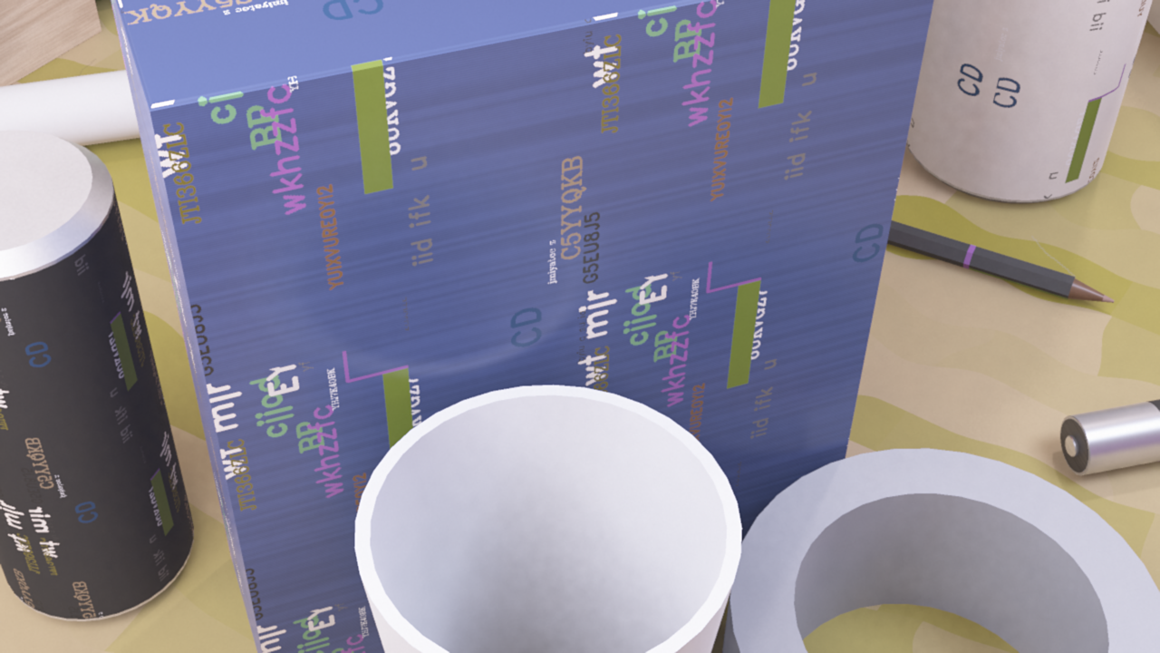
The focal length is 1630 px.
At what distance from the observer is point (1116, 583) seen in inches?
15.94

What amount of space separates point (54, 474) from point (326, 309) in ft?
0.364

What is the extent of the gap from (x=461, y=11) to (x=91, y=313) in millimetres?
127

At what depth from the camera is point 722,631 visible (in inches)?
17.74

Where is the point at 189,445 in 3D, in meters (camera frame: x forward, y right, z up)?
(0.497, -0.119, -0.036)

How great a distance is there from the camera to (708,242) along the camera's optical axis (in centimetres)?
36.3

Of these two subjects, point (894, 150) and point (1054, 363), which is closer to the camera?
point (894, 150)

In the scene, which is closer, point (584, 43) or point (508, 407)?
point (584, 43)

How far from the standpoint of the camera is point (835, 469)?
430mm

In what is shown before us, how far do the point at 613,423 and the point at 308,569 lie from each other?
0.085 meters

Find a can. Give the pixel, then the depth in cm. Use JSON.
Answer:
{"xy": [79, 396], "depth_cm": 39.1}

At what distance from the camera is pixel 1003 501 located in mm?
423

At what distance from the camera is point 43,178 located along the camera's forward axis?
377 mm

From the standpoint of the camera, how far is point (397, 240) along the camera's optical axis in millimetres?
330

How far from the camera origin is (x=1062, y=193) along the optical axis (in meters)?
0.581

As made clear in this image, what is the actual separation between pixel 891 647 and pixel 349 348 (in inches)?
7.43

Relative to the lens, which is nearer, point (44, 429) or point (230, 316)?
point (230, 316)

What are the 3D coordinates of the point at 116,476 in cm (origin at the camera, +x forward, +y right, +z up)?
(41.4, -11.8, -3.8)
